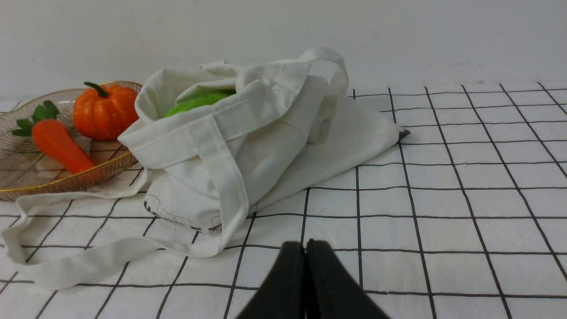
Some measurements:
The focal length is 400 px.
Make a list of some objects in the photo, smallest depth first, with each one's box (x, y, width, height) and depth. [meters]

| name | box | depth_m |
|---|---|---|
| white canvas tote bag | [1, 48, 404, 241] | 0.333 |
| green toy vegetable | [164, 90, 71, 27] | 0.446 |
| orange toy carrot | [12, 101, 83, 73] | 0.466 |
| orange toy pumpkin | [73, 82, 65, 59] | 0.479 |
| clear gold-rimmed bowl | [0, 89, 137, 112] | 0.479 |

